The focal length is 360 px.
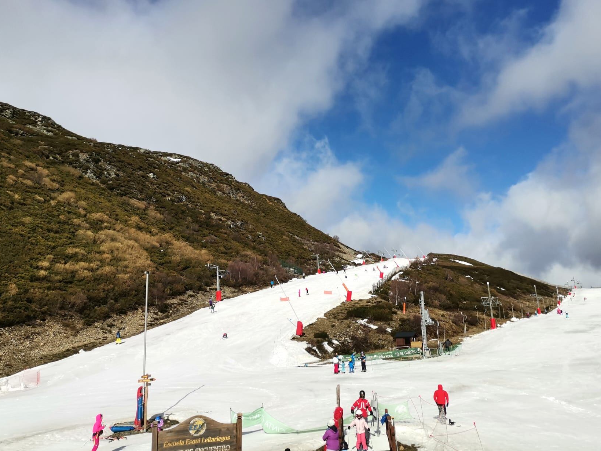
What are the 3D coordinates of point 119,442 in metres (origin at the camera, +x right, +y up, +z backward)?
(-7.14, -8.54, -14.22)

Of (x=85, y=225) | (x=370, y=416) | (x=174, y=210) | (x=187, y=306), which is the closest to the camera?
(x=370, y=416)

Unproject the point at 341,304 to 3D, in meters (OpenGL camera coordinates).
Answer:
(5.56, -10.54, -48.00)

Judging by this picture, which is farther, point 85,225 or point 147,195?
point 147,195

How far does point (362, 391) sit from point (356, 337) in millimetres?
28653

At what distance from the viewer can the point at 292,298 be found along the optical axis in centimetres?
5004

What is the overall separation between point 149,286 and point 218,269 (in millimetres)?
8887

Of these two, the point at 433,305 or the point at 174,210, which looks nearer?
the point at 433,305

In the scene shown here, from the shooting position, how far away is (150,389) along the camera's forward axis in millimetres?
23169

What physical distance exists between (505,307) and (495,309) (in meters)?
5.15

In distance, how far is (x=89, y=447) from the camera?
1338 centimetres

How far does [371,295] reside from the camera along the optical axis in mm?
52517

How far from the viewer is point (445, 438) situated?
12.3 m

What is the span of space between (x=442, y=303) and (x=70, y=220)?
191 ft

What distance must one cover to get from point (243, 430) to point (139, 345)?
20.6 metres

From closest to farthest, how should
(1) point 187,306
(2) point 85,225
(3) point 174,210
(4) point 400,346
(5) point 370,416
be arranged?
(5) point 370,416 → (4) point 400,346 → (1) point 187,306 → (2) point 85,225 → (3) point 174,210

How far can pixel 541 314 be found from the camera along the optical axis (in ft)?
210

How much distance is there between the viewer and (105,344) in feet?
108

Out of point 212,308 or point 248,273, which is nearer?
point 212,308

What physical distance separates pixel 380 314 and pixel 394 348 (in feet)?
21.7

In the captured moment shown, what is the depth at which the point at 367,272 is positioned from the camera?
69993mm

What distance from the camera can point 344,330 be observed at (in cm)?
3935

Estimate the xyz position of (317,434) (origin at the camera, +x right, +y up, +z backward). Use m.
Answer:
(0.63, -7.62, -13.08)
